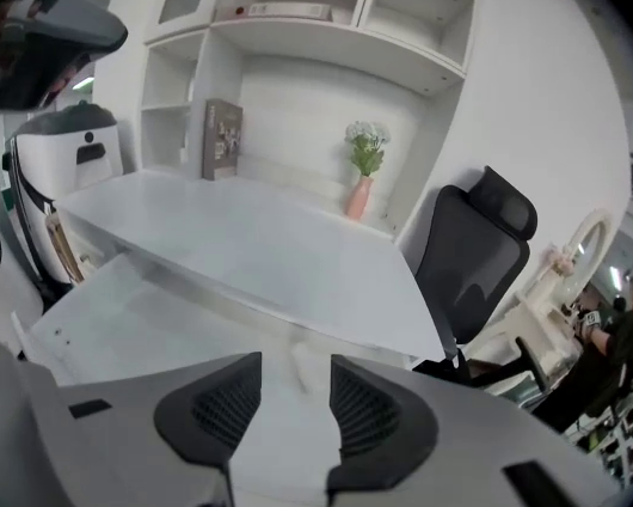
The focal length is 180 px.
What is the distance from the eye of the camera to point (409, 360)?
0.26 m

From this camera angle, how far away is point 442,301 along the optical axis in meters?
0.67

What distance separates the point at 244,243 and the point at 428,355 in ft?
1.14

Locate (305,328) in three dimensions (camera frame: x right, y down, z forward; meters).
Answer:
(-0.021, 0.148, 0.339)

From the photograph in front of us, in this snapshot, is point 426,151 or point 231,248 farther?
point 426,151

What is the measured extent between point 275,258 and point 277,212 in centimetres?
21.0

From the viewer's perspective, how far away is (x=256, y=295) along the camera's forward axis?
21.5 cm

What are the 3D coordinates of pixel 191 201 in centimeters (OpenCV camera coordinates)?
(-30.7, -13.6, 38.5)

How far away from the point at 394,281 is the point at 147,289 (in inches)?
20.53

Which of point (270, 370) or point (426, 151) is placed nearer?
point (270, 370)

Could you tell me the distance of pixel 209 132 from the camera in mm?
476

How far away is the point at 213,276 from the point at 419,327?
32.7 cm

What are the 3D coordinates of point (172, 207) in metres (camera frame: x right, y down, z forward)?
(-0.324, -0.112, 0.336)

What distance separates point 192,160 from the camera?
1.602 feet

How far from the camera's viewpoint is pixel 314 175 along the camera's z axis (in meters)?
0.69

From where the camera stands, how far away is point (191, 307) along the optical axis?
0.29 m

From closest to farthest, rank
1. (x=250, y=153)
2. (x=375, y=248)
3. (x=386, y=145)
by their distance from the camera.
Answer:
(x=375, y=248)
(x=386, y=145)
(x=250, y=153)

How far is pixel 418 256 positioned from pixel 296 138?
2.355 feet

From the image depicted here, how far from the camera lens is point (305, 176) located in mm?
698

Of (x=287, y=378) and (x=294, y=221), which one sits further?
(x=294, y=221)

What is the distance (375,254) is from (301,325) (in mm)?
244

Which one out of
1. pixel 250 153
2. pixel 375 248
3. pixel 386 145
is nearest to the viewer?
pixel 375 248

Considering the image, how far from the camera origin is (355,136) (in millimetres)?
448
